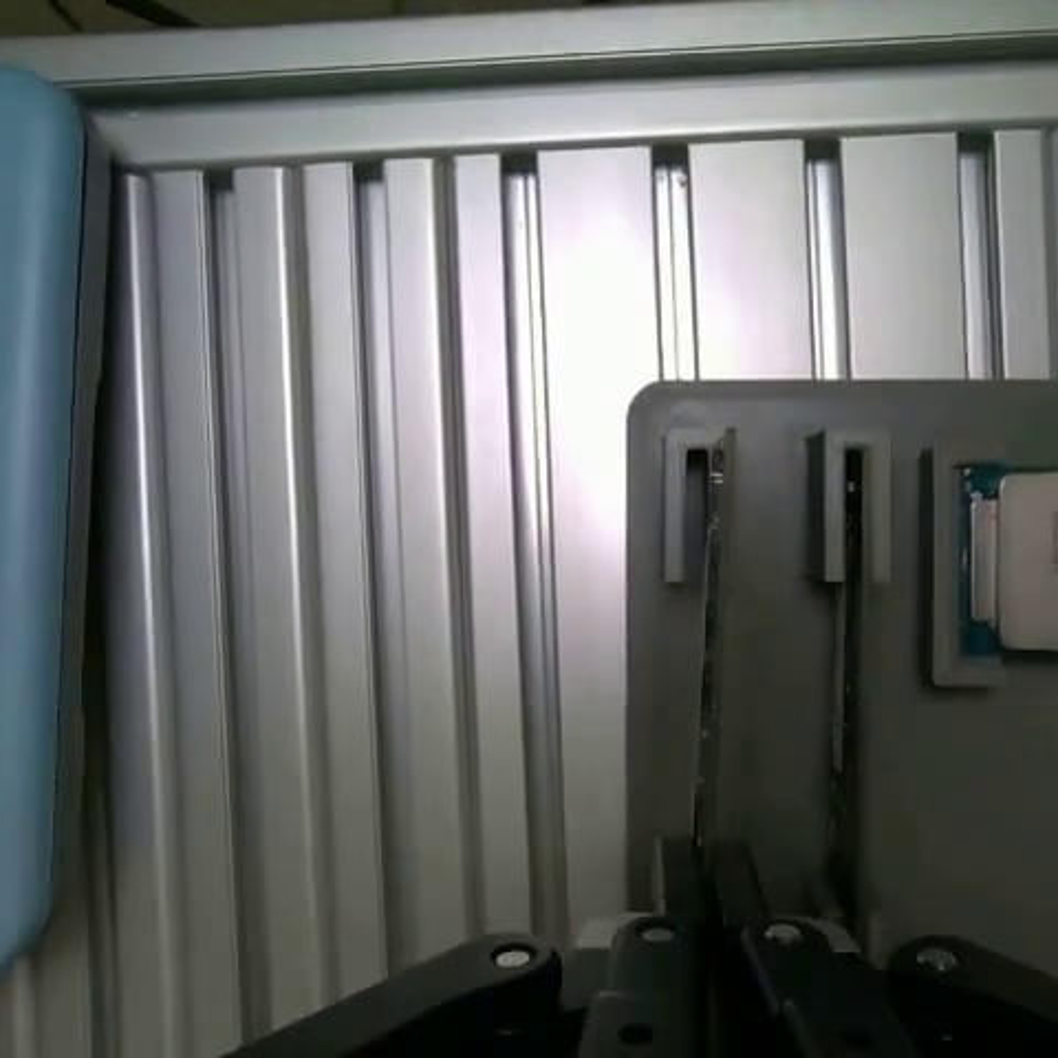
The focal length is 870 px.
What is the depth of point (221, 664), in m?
0.23
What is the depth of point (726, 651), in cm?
21.8
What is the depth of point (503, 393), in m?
0.23
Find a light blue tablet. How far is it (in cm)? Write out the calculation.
Pixel: (20, 186)
Opposite edges: (18, 73), (18, 951)
Span in pixels = 951 − 73 = 878 px
Physical span ≈ 20.2 cm
Distance from the camera = focal length × physical span / span in pixels = 870 × 20.2 / 878 = 20.0 cm
